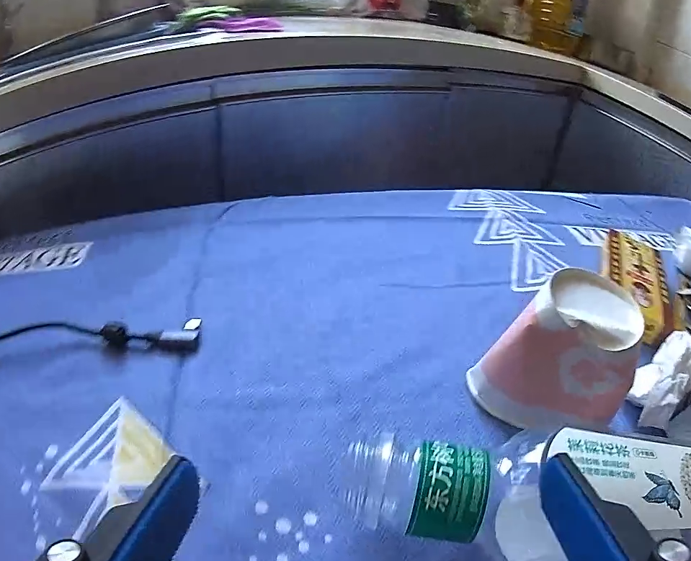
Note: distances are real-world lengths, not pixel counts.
The distance separating the point at (449, 266) and the point at (430, 152) is roughly 17.7 inches.
The point at (430, 152) sits 27.9 inches from the camera.
The estimated depth of the point at (511, 275) from the camera is 12.3 inches.
When the point at (537, 3) and the point at (449, 266) are compared by distance to the camera, the closer is the point at (449, 266).
Behind the point at (425, 436), at a greater camera distance, sits the point at (669, 108), by 16.4 inches.
The distance between the lens and the point at (104, 301) is 10.4 inches.
A straight line from the point at (537, 3) to the point at (425, 436) would be 45.2 inches long.
